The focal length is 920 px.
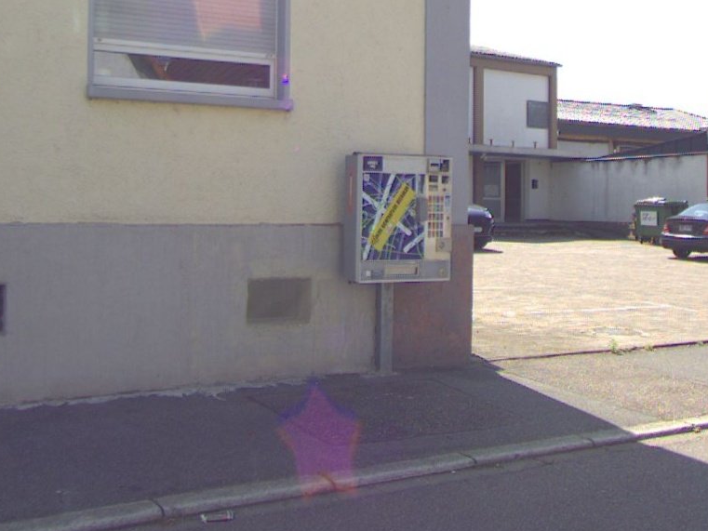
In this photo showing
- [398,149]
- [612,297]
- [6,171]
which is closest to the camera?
[6,171]

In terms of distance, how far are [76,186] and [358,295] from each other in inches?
101

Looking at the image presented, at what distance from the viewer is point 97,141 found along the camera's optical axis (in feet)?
22.0

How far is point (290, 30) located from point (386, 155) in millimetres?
1272

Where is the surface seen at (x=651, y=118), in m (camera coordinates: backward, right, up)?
(-41.05, 13.18, 6.31)

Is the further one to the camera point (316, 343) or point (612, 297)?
point (612, 297)

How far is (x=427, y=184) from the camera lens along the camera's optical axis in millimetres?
7756

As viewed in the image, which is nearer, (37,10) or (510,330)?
(37,10)

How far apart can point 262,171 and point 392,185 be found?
107cm

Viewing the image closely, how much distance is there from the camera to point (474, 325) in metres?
10.4

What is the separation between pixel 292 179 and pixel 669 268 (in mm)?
12871

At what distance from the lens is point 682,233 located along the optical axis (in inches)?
897

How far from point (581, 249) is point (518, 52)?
513 inches

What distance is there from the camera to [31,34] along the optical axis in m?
6.38

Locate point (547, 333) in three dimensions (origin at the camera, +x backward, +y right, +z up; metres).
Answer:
(-10.06, 2.06, -0.68)

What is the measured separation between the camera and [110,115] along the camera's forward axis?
674cm

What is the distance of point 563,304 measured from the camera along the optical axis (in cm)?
1248

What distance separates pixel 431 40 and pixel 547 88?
27248 millimetres

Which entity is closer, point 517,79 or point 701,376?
point 701,376

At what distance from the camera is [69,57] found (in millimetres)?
6540

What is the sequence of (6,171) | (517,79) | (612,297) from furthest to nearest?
1. (517,79)
2. (612,297)
3. (6,171)

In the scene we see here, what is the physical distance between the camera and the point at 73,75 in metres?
6.57

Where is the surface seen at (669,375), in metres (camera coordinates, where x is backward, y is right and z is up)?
(-8.06, 2.68, -0.89)
